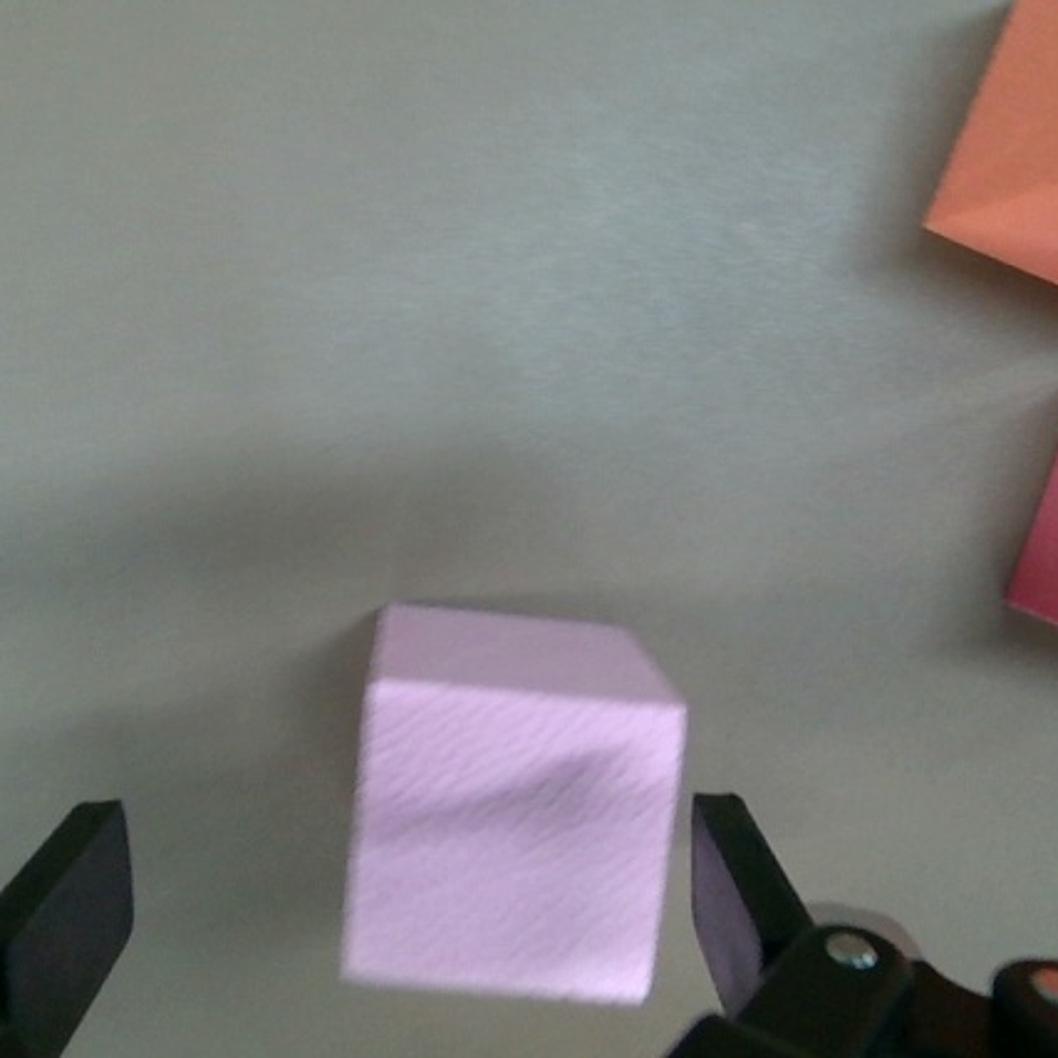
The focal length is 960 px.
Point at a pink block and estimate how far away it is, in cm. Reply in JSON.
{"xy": [521, 766], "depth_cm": 18.3}
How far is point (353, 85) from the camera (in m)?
0.229
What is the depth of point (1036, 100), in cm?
20.3
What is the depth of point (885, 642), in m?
0.241
